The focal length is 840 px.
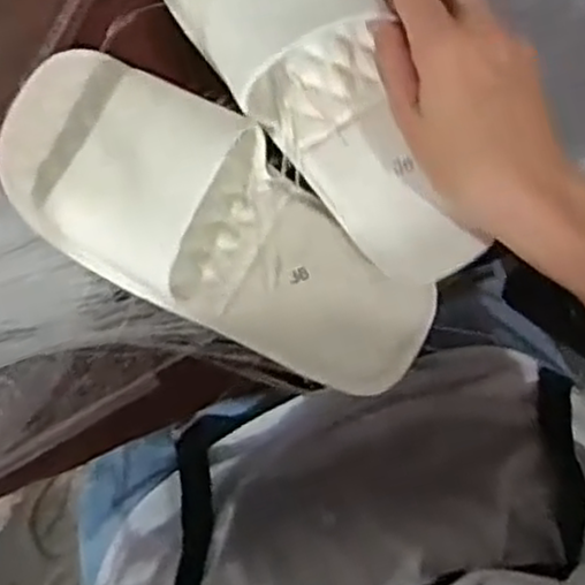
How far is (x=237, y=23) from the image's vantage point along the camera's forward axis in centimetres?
40.6

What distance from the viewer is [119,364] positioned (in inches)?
17.07

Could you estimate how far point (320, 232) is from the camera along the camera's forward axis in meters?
0.429

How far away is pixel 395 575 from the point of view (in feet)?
1.615

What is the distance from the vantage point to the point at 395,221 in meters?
0.421

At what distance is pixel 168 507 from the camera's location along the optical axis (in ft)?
2.103

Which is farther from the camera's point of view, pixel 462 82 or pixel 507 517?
pixel 507 517

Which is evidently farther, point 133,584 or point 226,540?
point 133,584

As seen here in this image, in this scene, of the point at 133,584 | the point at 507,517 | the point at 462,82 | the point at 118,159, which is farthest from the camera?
the point at 133,584

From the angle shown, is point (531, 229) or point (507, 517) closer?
point (531, 229)

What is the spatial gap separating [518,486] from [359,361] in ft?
0.520

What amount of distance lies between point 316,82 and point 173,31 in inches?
3.36

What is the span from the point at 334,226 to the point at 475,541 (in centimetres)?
20.1

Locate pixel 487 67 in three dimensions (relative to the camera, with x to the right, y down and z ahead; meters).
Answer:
(0.085, -0.098, 0.353)

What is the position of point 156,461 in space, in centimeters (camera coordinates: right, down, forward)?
(-10.2, 12.2, 65.8)

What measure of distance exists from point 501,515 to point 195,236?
0.794ft

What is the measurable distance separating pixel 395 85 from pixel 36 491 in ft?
3.291

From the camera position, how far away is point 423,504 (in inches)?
20.41

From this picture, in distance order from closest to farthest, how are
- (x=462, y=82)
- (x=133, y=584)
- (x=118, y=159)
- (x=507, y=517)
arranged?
(x=462, y=82) → (x=118, y=159) → (x=507, y=517) → (x=133, y=584)

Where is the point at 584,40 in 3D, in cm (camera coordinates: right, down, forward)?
(16.5, -14.1, 45.4)

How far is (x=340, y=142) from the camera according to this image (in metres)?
0.418

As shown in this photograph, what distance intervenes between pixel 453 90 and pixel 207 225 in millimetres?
146

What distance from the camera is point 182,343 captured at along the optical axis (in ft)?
1.440
